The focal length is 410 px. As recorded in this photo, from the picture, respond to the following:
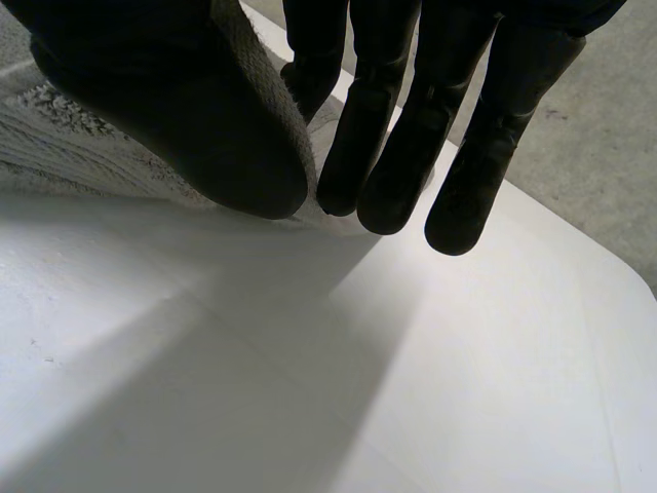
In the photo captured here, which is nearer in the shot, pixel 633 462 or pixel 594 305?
pixel 633 462

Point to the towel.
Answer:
(62, 144)

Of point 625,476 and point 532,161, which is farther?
point 532,161

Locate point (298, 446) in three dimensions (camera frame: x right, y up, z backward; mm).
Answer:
(-9, -72, -142)

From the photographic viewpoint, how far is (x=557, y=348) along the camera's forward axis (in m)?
0.278

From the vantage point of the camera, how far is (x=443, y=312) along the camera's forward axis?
24.3 cm

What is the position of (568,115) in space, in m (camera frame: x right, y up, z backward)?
(0.330, 0.173, -0.544)

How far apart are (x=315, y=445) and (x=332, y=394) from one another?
0.023 metres

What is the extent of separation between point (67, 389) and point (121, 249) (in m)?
0.059

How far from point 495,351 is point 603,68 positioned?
469mm

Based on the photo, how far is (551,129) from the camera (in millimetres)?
559

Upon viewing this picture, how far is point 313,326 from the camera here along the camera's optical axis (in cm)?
18.6

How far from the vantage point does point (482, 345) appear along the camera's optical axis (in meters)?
0.238

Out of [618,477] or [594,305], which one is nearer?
[618,477]

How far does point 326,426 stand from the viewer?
0.502ft

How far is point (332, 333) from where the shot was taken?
18.8cm

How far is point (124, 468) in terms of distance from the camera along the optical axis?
0.114m

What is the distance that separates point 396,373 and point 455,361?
0.045m
